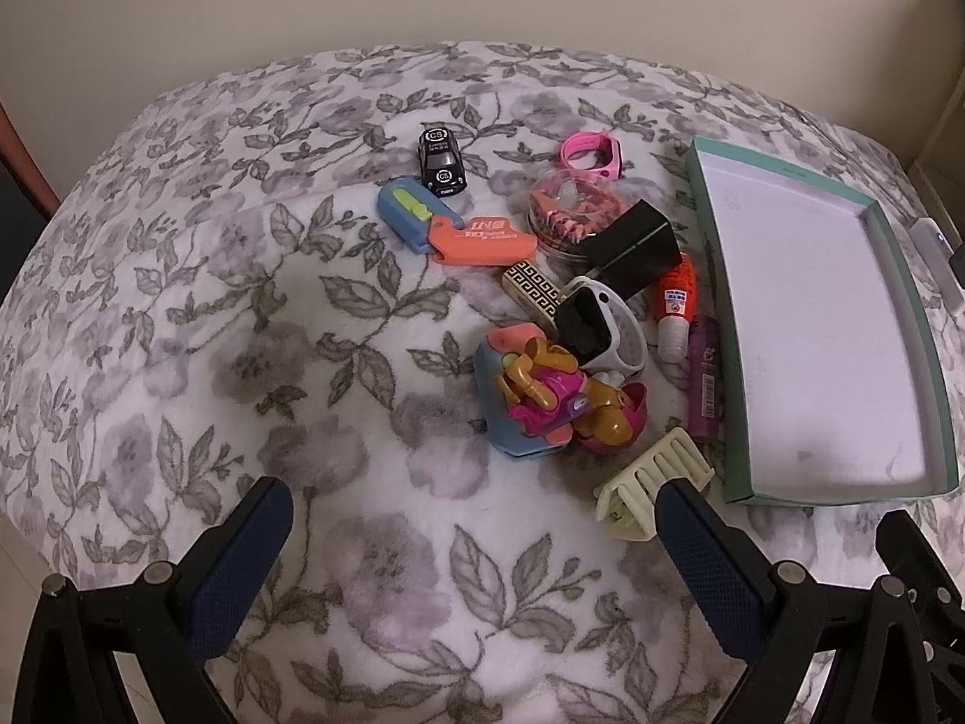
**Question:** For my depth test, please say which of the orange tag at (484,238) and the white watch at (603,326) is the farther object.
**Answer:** the orange tag

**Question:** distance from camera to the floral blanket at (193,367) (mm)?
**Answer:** 261 mm

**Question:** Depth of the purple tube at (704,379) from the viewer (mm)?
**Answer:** 225 mm

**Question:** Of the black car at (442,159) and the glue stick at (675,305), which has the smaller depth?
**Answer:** the glue stick

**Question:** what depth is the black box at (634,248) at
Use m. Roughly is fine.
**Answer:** 0.23 m

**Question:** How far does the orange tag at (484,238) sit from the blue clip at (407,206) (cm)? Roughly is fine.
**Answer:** 7 cm

